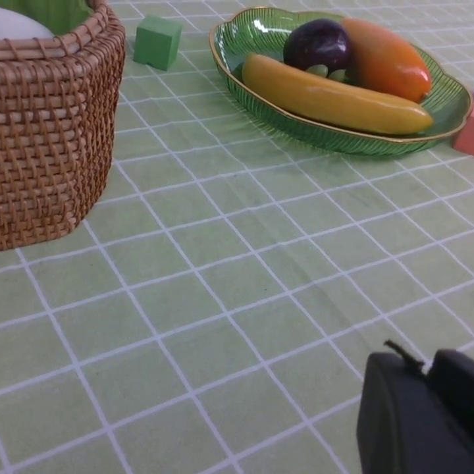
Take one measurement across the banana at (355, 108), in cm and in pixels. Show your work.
True size ≈ 17.2 cm
Edge pixels: (241, 73), (423, 129)
Size in pixels = √((423 − 241)² + (129 − 73)²) = 190 px
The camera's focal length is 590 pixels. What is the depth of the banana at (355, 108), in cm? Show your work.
Depth = focal length × true size / size in pixels = 590 × 17.2 / 190 = 53.4 cm
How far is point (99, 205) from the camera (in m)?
0.41
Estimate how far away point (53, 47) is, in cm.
29.6
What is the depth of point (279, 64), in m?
0.53
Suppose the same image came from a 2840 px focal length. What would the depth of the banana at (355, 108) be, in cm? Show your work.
Depth = focal length × true size / size in pixels = 2840 × 17.2 / 190 = 257.1 cm
